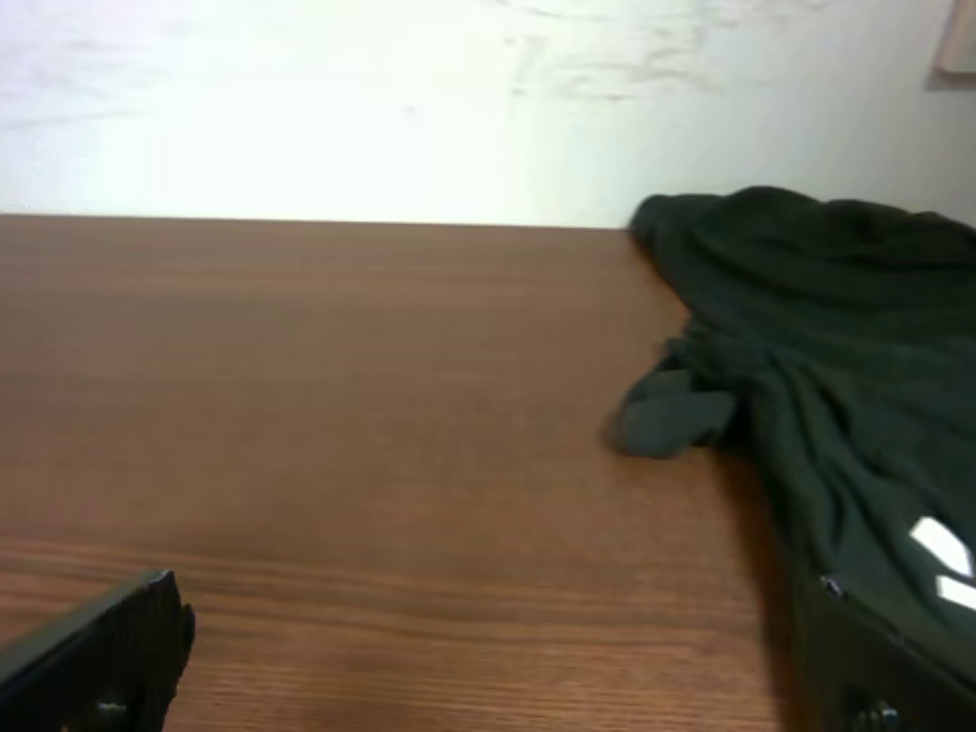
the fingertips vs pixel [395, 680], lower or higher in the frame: higher
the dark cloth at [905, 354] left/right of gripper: right
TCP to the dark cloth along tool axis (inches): 11.7
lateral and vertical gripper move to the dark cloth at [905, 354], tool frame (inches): 9.9 right, 3.5 down
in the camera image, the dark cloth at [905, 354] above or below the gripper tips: above
